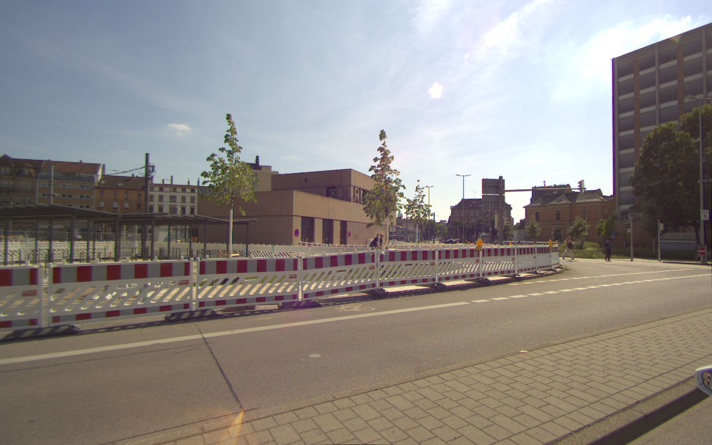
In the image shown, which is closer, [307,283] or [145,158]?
[307,283]

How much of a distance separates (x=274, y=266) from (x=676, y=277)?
13487 mm

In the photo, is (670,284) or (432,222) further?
(432,222)

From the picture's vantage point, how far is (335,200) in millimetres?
30956

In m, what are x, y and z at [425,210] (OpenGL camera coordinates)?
(5.23, 1.11, -28.46)

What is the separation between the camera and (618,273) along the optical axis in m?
14.2

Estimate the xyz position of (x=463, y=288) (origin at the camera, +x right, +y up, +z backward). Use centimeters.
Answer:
(298, -172, -1040)

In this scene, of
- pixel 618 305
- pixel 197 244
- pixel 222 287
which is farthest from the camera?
pixel 197 244

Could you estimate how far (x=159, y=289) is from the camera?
9.85m

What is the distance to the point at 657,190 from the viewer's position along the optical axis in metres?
45.3

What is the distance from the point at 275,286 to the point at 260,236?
55.2 ft

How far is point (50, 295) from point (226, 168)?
20.5ft

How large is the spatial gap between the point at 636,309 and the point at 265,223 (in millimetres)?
22458

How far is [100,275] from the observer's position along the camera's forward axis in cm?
615

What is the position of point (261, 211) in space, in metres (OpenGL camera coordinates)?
(-6.99, 0.97, -26.28)

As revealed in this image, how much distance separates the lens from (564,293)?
30.2 ft

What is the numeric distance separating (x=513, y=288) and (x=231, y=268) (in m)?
7.35

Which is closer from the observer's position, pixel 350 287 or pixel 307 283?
pixel 350 287

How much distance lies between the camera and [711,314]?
596 centimetres

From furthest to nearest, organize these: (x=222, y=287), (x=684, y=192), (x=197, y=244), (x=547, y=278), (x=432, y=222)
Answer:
(x=432, y=222), (x=684, y=192), (x=197, y=244), (x=547, y=278), (x=222, y=287)

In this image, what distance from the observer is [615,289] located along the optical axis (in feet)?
31.9

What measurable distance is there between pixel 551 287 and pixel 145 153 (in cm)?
2618

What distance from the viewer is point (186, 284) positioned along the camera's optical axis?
11.4 metres
